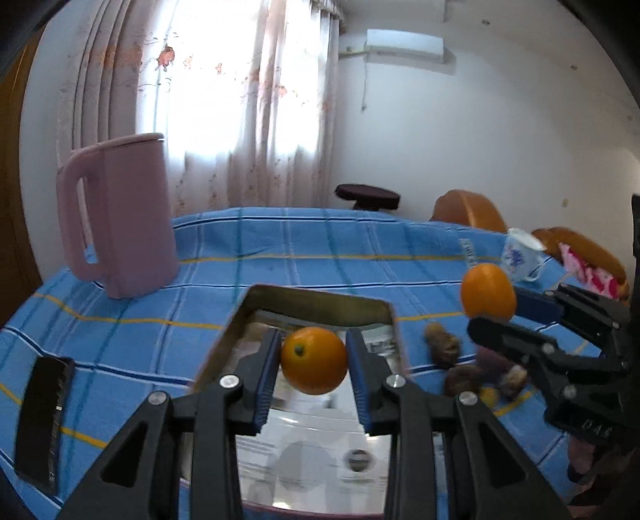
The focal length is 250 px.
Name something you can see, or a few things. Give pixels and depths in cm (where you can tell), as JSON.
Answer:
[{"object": "black remote", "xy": [44, 420]}, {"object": "metal tray", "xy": [316, 298], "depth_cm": 24.9}, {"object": "orange", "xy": [314, 360], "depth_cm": 10.1}, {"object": "blue plaid cloth", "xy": [304, 247], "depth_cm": 40.7}, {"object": "tilted white mug", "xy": [520, 255], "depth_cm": 38.6}, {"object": "pink jug", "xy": [120, 215], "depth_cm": 22.6}]

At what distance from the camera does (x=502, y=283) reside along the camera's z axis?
0.106 m

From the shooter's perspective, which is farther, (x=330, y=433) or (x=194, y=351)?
(x=194, y=351)

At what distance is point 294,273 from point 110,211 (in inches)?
10.78

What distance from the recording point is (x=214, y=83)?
2.787 feet

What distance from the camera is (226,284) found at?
0.322 meters

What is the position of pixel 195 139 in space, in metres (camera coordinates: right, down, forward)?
(-0.556, -0.635, 0.934)

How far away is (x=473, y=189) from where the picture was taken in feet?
6.712

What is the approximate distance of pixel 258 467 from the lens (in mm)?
126

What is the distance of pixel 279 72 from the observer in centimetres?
118.6

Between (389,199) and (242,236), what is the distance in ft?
6.124

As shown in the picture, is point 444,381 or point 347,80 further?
point 347,80

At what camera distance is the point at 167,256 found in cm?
30.8

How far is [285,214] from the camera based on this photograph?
1.409 ft

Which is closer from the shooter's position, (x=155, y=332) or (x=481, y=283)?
(x=481, y=283)

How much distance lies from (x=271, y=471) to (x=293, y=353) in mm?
104

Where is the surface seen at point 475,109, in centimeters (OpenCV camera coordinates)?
(165.2, -167.8, 164.8)

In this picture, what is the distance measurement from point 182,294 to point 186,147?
3.153 feet
